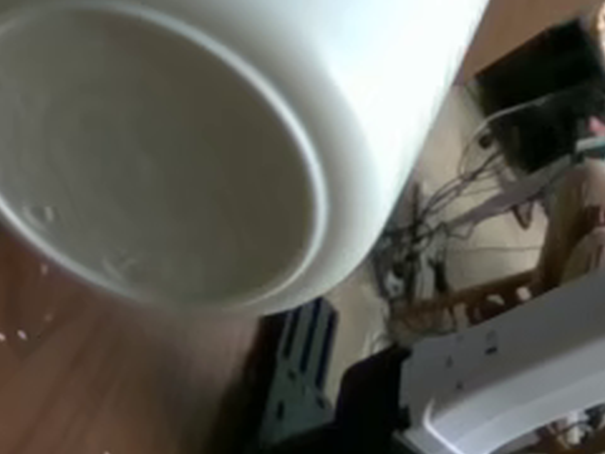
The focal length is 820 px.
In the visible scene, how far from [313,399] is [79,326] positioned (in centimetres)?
21.7

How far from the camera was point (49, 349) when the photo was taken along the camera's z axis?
520mm

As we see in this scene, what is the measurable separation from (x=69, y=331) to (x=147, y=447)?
0.299 ft

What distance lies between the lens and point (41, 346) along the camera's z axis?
1.698 ft

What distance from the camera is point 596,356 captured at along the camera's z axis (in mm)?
426

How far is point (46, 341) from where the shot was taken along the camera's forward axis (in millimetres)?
520

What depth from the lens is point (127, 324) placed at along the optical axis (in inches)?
22.75

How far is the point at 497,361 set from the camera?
46.2 cm

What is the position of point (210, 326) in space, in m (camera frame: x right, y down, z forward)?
(-0.071, 0.075, 0.646)

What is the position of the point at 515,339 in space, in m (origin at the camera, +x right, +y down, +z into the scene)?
(0.118, 0.061, 0.463)

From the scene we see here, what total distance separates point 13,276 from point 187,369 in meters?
0.149

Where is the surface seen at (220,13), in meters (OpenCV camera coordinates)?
(-0.009, -0.023, 0.085)

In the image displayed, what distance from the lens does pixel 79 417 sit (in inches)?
20.41

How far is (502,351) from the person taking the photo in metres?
0.464

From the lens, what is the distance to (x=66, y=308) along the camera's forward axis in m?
0.543
